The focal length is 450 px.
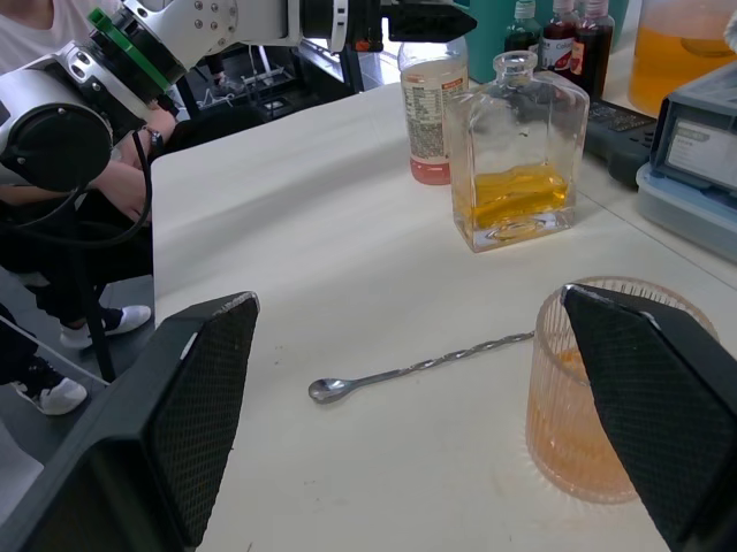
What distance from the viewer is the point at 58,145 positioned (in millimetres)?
287

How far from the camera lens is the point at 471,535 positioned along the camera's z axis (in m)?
0.219

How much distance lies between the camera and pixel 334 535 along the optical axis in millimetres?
227

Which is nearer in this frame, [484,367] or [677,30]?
[484,367]

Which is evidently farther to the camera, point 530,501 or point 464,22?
point 464,22

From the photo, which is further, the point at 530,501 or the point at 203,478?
the point at 530,501

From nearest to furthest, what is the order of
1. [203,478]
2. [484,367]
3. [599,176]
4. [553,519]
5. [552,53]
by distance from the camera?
1. [203,478]
2. [553,519]
3. [484,367]
4. [599,176]
5. [552,53]

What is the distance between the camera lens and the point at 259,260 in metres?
0.409

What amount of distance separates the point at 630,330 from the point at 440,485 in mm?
192

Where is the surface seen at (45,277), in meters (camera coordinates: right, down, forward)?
(-0.730, 0.014, 1.011)

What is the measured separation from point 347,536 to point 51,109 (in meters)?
0.305

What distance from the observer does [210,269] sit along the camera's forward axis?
410 mm

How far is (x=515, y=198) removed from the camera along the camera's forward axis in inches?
13.75

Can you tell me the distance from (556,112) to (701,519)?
0.298 m

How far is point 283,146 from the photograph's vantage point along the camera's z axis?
58.0 centimetres

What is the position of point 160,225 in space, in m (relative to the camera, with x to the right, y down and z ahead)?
(-0.222, -0.049, 0.481)

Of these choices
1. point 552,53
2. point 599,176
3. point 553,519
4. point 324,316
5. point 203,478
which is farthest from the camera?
point 552,53

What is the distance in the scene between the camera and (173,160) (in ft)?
1.998

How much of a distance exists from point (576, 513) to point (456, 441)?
6.8 cm

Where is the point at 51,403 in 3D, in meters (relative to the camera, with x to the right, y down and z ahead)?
(-0.915, 0.381, 1.289)

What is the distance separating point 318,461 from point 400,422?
5.2 cm

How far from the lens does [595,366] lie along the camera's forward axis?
9.1cm

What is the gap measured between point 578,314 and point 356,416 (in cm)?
20.2
